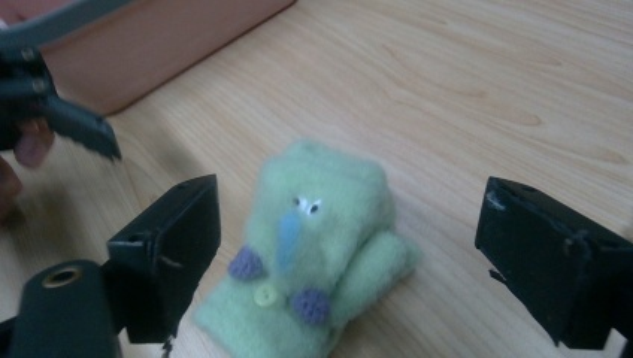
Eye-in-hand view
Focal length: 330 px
Point (406, 231) has a depth from the camera of 0.19 m.
Relative to the camera, point (60, 66) sits at a depth of 0.23 m.
The distance from point (548, 23) to point (484, 63) is 0.08 m.
